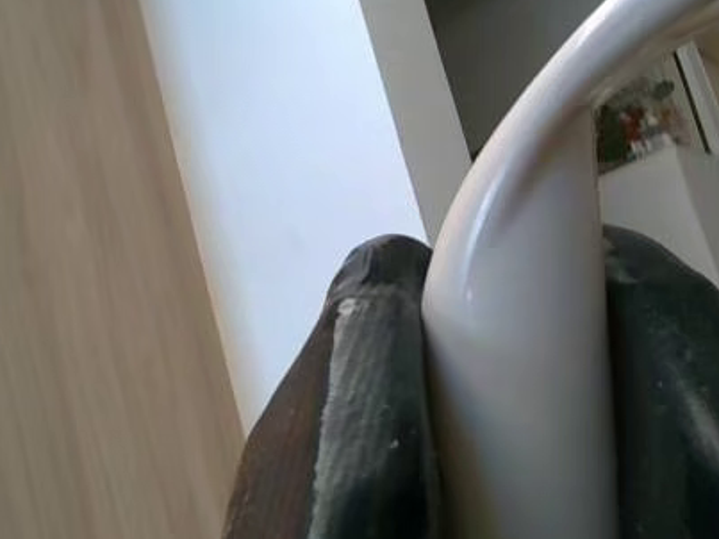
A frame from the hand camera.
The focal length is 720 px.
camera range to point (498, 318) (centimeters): 6.8
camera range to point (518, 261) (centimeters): 6.7
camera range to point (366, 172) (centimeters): 89.9
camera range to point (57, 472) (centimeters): 92.4
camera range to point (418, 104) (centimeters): 90.8
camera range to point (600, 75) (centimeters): 6.3
